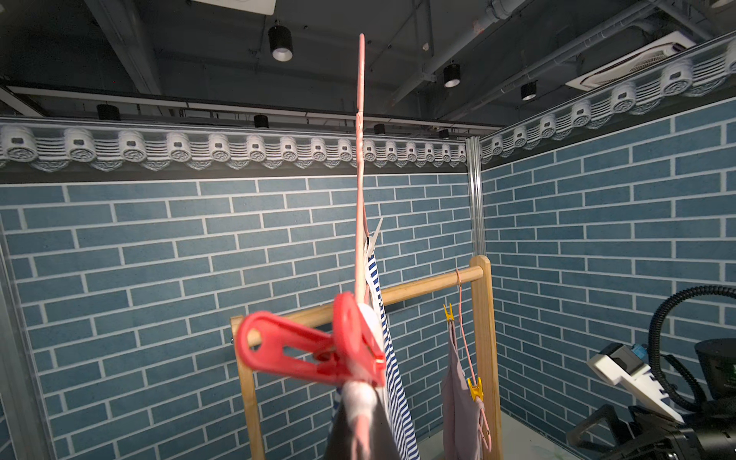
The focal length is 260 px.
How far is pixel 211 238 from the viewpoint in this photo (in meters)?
0.580

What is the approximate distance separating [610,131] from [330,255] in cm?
74.7

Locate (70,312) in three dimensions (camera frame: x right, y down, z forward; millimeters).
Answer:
(-543, 115, 482)

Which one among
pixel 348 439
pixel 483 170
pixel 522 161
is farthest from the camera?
pixel 483 170

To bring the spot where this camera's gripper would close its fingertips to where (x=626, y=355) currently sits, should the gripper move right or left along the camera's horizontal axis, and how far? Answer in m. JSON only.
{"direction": "right", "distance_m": 0.350}

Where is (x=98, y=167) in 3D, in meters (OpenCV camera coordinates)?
(-0.497, -0.142, 0.490)

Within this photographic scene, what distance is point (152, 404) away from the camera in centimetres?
54.3

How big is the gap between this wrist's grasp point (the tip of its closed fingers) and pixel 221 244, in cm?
59.0

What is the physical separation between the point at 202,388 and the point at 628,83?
1.159 metres

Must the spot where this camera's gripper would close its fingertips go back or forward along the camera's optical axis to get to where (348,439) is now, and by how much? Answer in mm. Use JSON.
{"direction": "back", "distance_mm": 28}

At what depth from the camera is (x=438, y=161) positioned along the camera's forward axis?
2.865 ft

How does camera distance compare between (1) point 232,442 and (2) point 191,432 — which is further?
(1) point 232,442

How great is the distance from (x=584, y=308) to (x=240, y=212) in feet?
3.114

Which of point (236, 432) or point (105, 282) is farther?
point (236, 432)

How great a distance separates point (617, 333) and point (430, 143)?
2.329ft

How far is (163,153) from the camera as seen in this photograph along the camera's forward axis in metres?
0.532

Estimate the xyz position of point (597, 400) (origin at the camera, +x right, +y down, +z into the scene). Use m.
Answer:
(0.669, 0.402, 0.721)

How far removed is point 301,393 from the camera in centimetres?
68.9

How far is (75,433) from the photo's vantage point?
0.488 m

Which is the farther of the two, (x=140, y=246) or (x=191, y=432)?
(x=191, y=432)

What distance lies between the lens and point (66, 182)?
47.3 centimetres

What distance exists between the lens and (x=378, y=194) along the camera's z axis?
2.531 feet

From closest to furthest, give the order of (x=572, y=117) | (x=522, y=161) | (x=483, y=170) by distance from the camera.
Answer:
(x=572, y=117)
(x=522, y=161)
(x=483, y=170)

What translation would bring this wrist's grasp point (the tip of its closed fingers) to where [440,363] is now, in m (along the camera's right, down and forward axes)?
(0.288, 0.340, 0.820)

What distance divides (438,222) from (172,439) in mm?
889

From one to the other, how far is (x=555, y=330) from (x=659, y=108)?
0.573 m

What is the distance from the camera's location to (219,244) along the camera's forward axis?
58.9 centimetres
